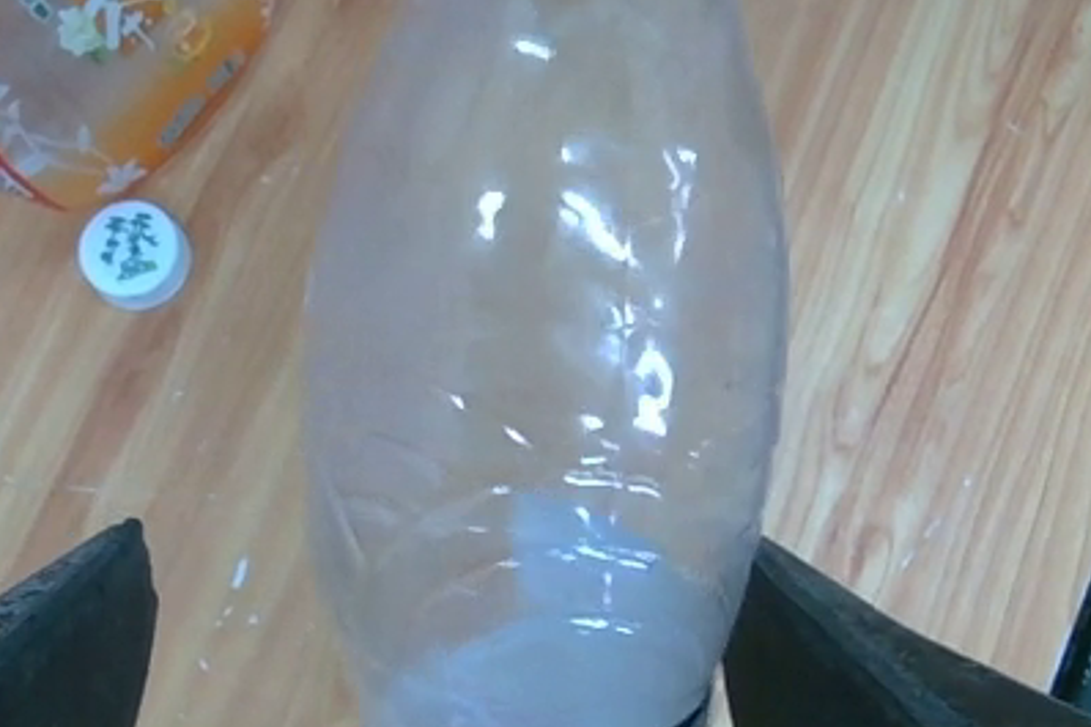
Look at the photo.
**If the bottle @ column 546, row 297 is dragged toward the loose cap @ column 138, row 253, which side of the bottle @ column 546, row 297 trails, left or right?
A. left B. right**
B. right

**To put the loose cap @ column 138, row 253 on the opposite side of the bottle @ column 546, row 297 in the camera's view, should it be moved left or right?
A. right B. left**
A. right

